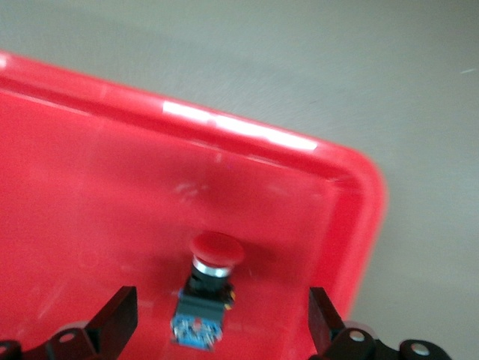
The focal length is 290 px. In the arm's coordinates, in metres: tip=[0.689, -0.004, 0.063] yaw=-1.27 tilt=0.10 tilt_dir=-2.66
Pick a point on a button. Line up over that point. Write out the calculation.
Button: at (207, 288)
Going straight down, the gripper lands at: (226, 259)
Error right in the picture ≈ -0.014 m
Error up in the picture ≈ -0.018 m
Picture right, in the arm's axes = (cos(yaw), sin(yaw)) = (cos(-1.27), sin(-1.27)) = (0.296, -0.955)
Picture up, in the arm's axes = (-sin(yaw), cos(yaw)) = (0.955, 0.296)
Move = error right · picture right + error up · picture up = -0.014 · (0.296, -0.955) + (-0.018) · (0.955, 0.296) = (-0.021, 0.008) m
Goal = tip + move = (0.689, -0.004) + (-0.021, 0.008) = (0.668, 0.004) m
Distance to move = √((-0.021)² + 0.008²) = 0.022 m
Lined up to begin with (within 0.02 m)? 0.022 ≥ 0.02, so no
